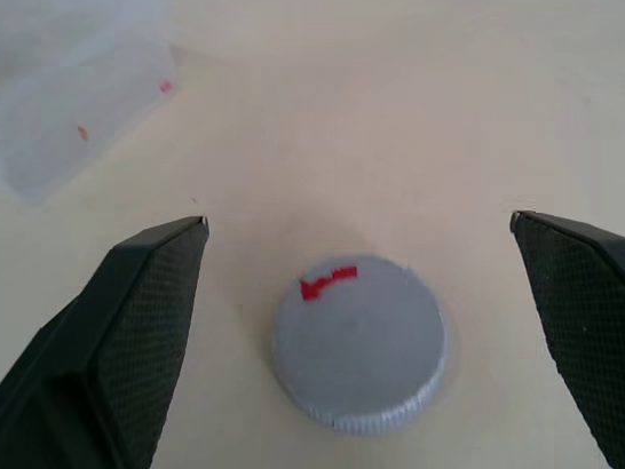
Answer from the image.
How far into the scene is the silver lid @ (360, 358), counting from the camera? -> 12.9 cm
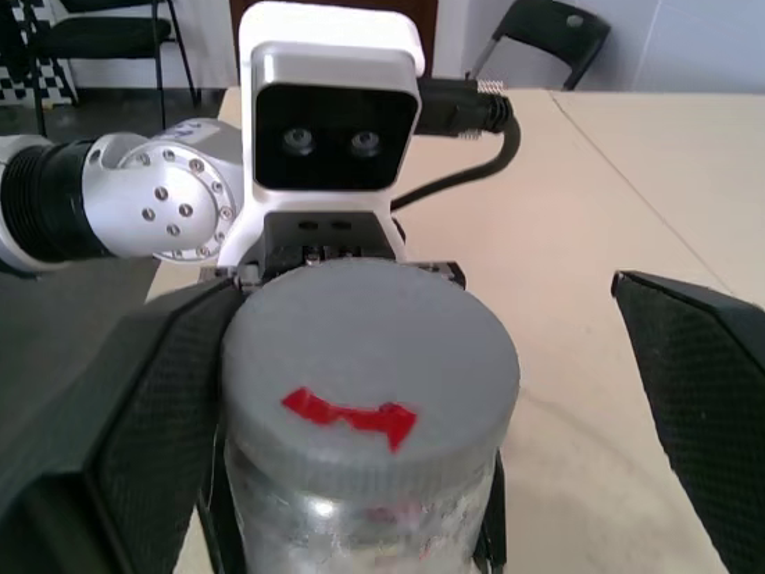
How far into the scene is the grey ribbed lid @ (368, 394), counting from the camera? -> 7.6 cm
